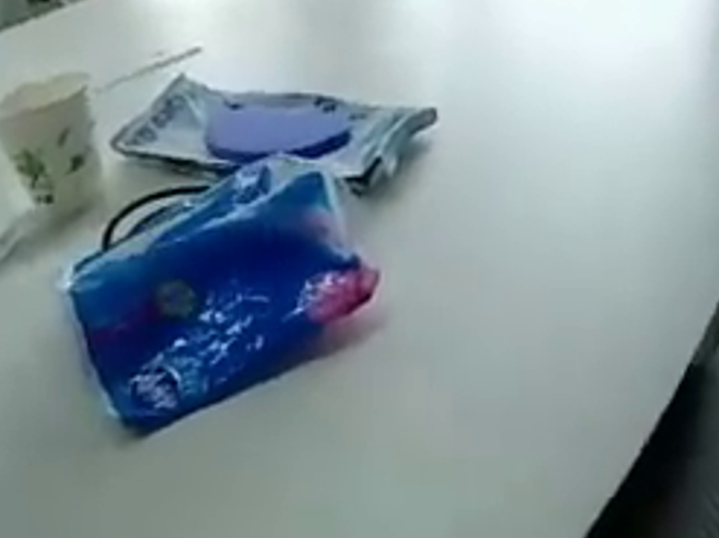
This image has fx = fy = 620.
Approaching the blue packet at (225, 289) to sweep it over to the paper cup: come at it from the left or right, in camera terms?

right

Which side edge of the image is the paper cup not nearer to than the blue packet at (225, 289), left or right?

right

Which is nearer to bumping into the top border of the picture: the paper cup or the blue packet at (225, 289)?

the paper cup

